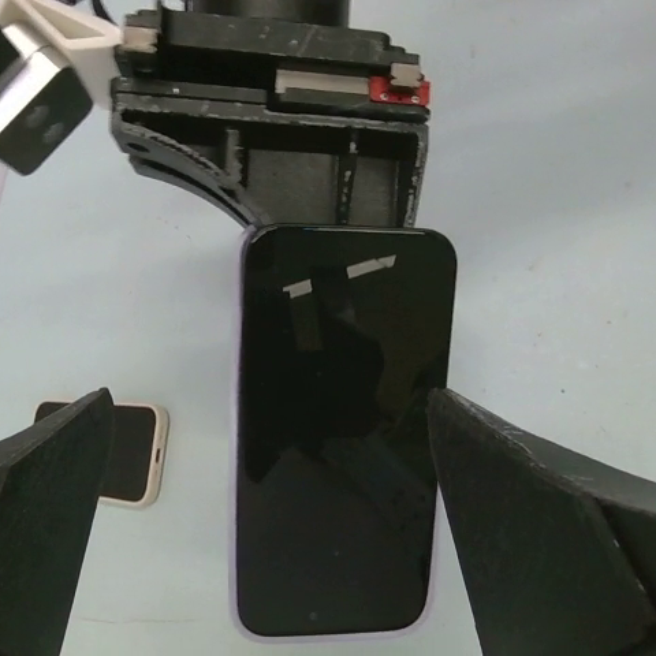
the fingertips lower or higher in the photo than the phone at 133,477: higher
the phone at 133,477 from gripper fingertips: 27.9 cm
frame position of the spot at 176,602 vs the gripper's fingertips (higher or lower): lower
